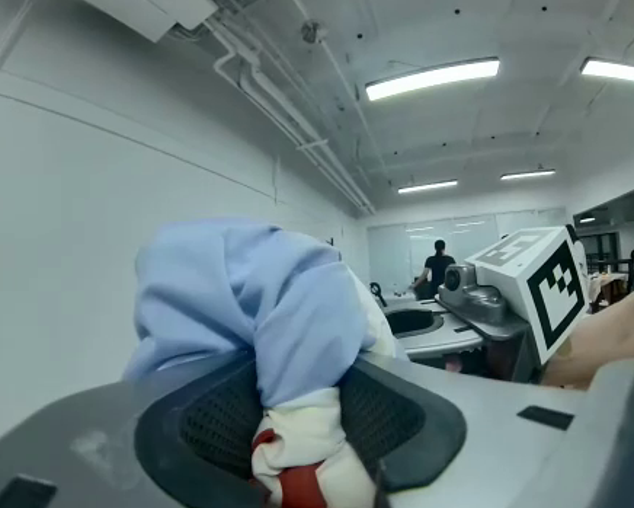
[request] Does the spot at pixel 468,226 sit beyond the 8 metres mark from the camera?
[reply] No
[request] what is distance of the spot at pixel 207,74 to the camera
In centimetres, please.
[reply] 149.2 centimetres
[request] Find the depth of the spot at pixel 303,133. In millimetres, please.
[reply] 2275 millimetres
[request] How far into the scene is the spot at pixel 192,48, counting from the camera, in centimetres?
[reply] 129.1 centimetres
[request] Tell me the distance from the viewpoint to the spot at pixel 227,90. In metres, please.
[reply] 1.742 metres
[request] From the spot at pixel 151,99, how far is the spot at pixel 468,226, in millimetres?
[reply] 5692 millimetres
